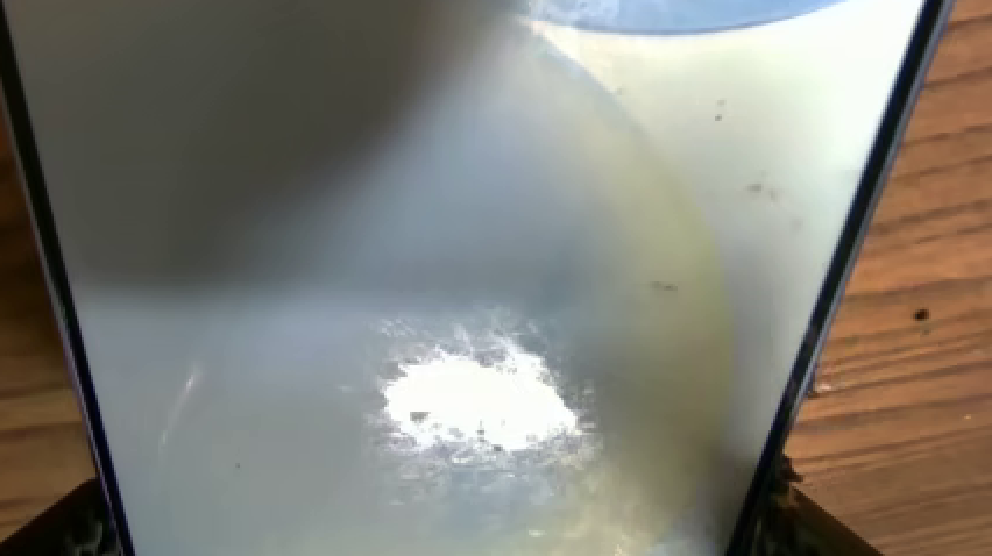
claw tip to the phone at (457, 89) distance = 2.3 in.
